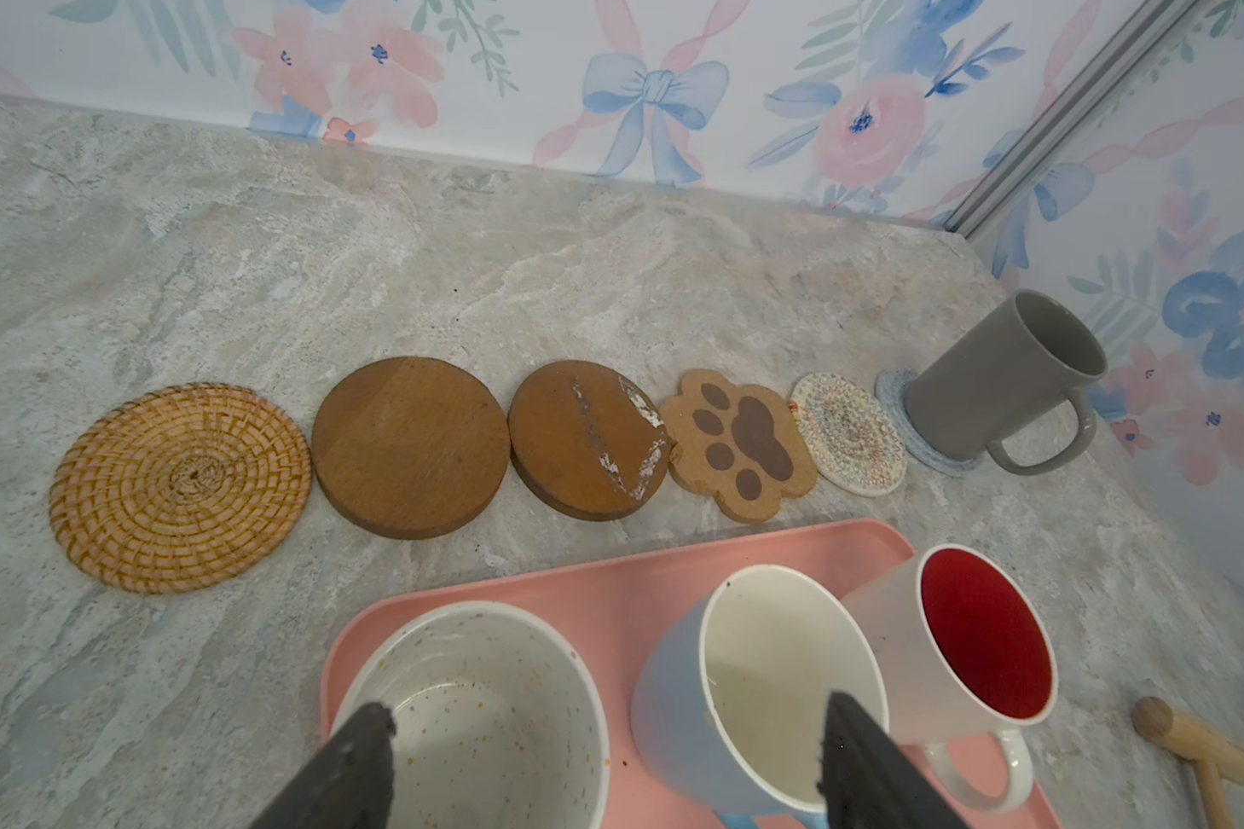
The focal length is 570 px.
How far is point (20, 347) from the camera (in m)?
0.29
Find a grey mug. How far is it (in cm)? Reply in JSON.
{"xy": [1029, 358], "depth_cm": 41.0}
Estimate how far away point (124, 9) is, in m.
0.38
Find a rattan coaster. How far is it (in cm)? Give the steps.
Location: (182, 486)
Edges: (149, 394), (212, 583)
Span in pixels = √((212 - 149)² + (583 - 394)²) = 199 px
True span ≈ 10.2 cm
Distance = focal length · true span / span in pixels = 570 · 10.2 / 199 = 29.2 cm
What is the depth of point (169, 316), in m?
0.33
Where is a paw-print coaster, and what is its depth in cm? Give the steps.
Location: (739, 458)
Edges: (699, 369), (766, 519)
Span in pixels = √((766 - 699)² + (519 - 369)²) = 164 px
True span ≈ 11.3 cm
Distance = focal length · true span / span in pixels = 570 · 11.3 / 164 = 39.3 cm
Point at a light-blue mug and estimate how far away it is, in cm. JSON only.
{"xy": [767, 646], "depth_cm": 27.1}
